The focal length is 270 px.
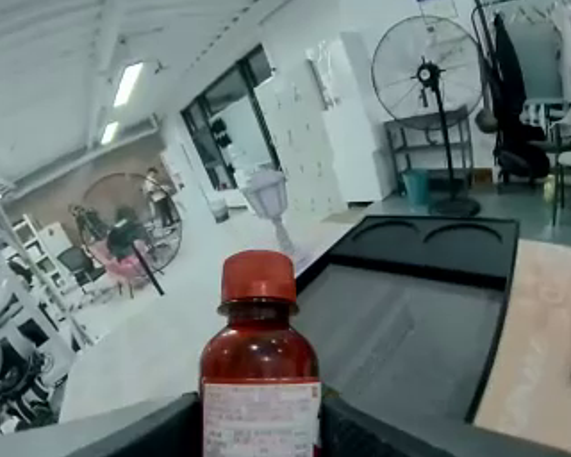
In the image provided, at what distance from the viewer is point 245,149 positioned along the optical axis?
5335 mm

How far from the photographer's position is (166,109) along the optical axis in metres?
5.76

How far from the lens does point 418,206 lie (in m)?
2.47

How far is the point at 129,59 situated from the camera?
9.963ft

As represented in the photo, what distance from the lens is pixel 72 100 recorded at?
10.421 ft

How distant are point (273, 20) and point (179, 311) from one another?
12.942 ft

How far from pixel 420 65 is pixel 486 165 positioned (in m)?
1.25

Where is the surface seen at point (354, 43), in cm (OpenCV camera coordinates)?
(72.9, -191.3, 255.8)

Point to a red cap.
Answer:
(259, 279)

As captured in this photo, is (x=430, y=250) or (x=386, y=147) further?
(x=386, y=147)

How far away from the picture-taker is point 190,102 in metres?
5.57

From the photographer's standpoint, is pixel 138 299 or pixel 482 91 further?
pixel 138 299

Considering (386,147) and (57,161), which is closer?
(386,147)

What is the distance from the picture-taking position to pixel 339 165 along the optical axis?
10.094 ft

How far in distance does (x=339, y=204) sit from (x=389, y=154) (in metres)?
0.88

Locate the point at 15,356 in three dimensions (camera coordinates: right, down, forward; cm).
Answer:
(-135.7, 60.5, 87.5)

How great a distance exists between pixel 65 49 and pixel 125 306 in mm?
3269

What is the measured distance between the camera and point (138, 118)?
547.4 centimetres
